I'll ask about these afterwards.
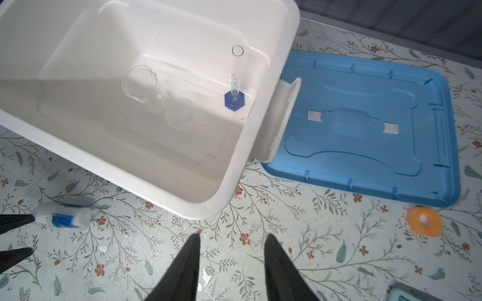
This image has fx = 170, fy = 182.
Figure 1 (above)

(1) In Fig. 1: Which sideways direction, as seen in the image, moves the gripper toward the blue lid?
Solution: right
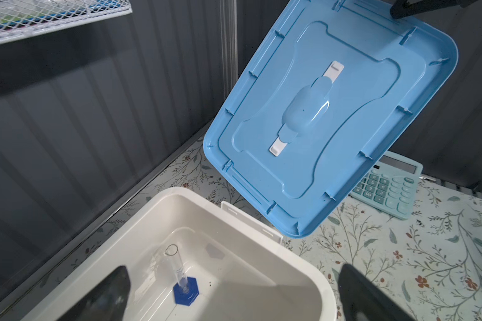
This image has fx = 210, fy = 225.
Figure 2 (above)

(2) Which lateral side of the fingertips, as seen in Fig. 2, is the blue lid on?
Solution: right
